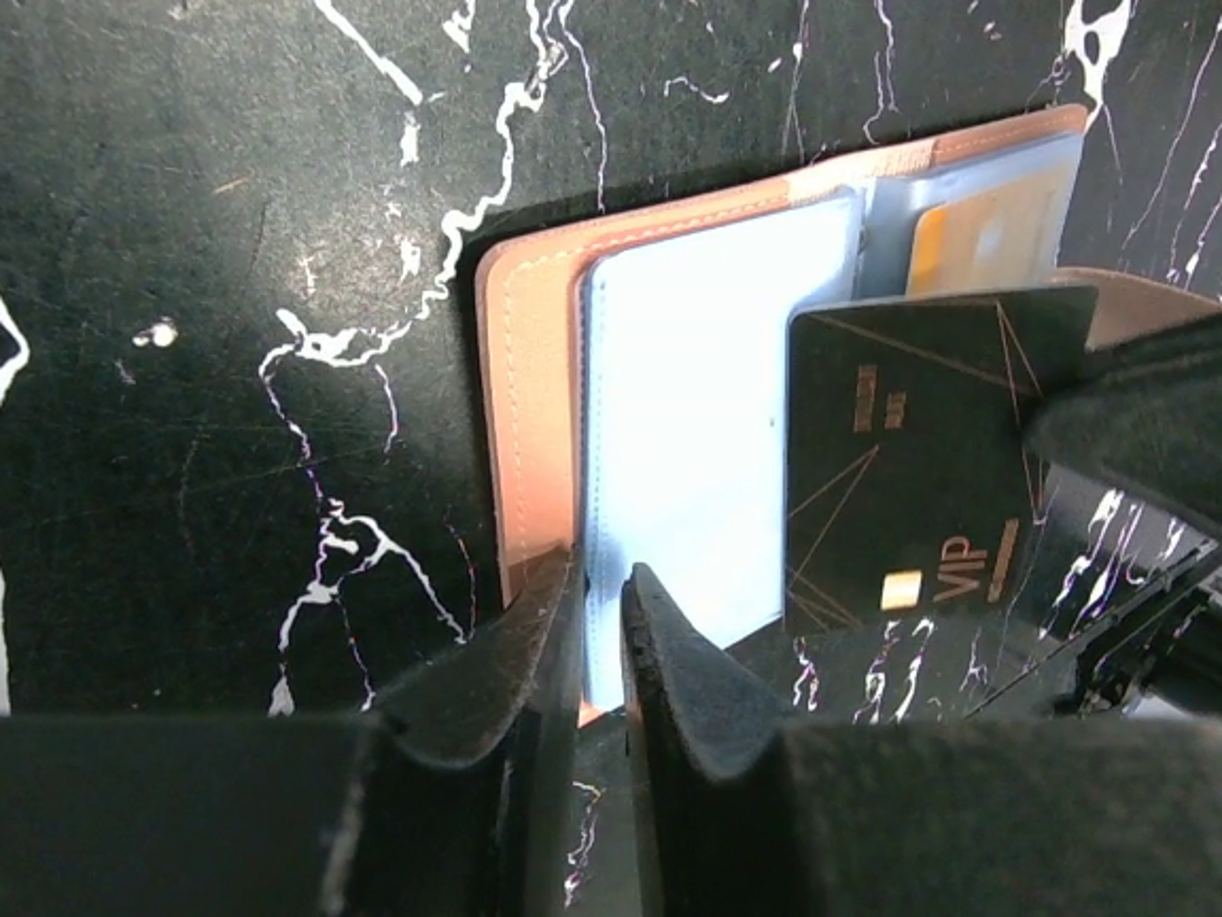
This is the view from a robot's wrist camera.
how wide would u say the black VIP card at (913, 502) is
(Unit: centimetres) 5.1cm
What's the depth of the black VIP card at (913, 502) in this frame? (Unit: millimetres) 173mm
